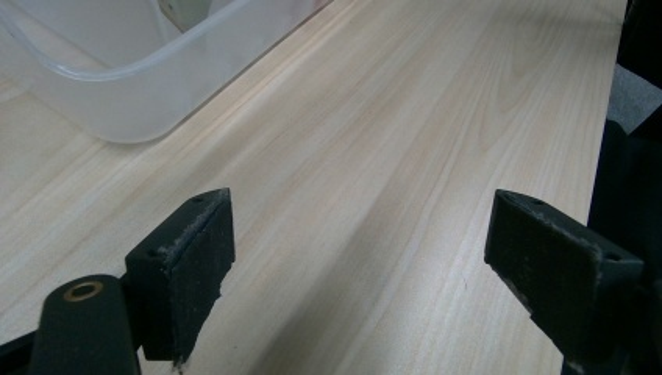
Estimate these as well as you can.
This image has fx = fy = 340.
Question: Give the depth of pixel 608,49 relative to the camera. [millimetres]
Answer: 281 millimetres

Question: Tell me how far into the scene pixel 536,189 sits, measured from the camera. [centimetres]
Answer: 19.3 centimetres

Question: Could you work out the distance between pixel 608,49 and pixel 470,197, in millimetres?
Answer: 222 millimetres

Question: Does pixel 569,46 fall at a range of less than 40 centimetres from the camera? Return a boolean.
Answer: true

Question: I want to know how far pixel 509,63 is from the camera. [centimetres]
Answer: 24.2 centimetres

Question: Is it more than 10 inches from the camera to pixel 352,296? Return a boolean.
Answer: false

